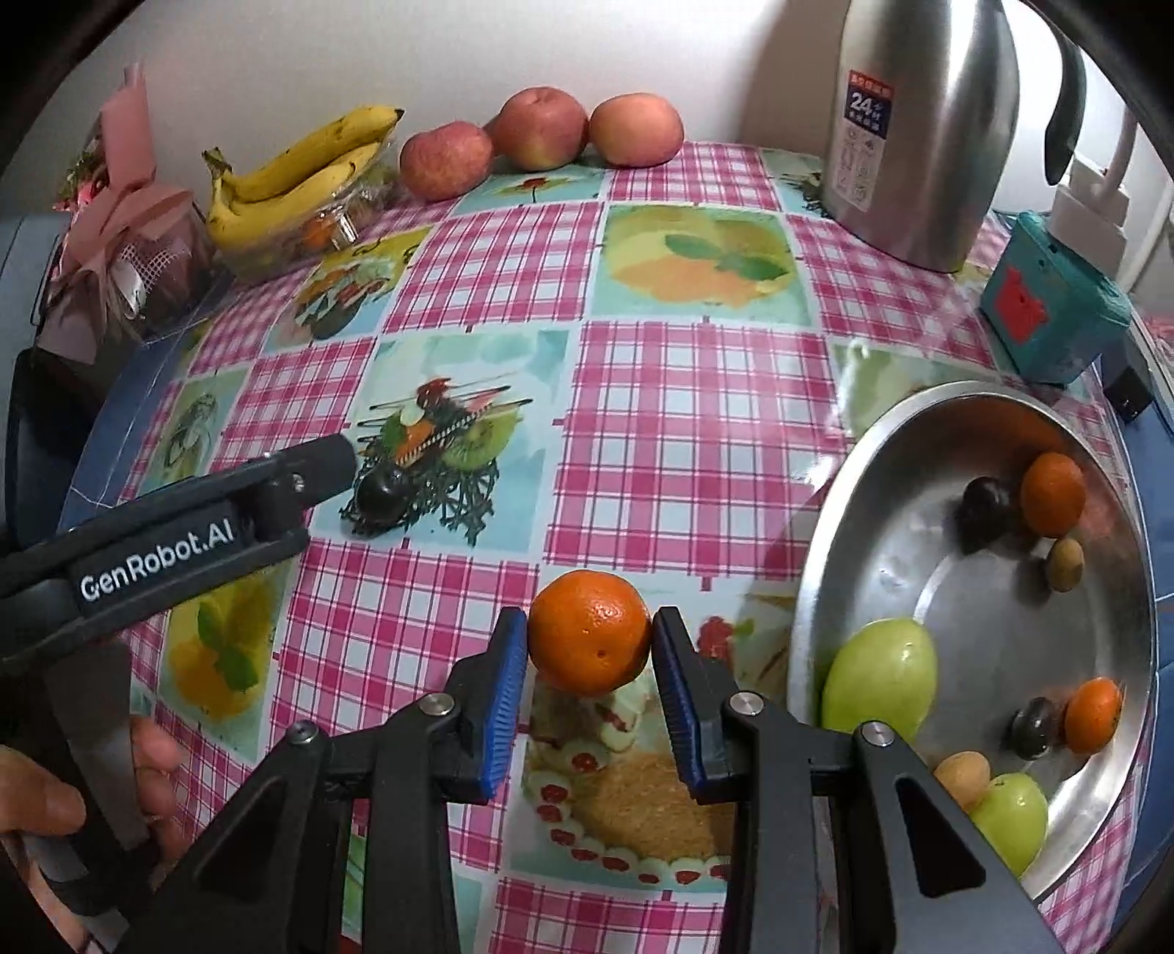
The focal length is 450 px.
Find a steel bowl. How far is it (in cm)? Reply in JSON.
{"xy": [874, 508], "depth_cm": 14.2}
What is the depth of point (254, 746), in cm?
15.2
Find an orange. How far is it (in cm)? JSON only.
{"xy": [588, 634], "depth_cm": 11.1}
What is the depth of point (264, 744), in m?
0.152
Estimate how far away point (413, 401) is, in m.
0.213
